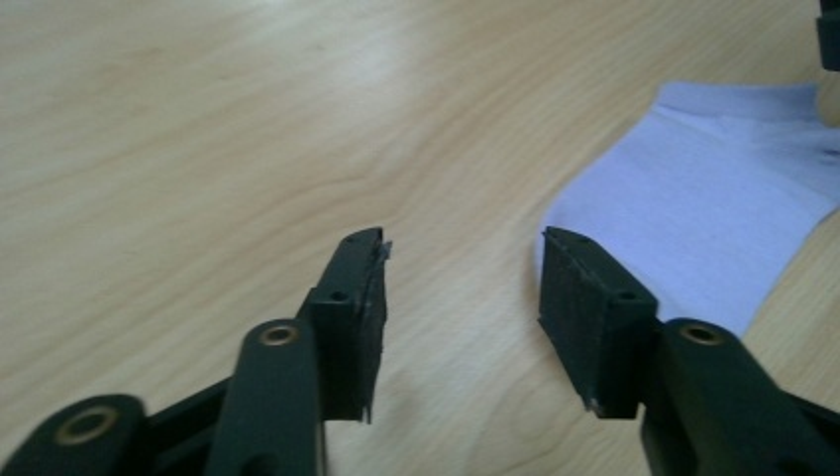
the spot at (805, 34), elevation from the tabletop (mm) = 0
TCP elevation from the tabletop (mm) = 51
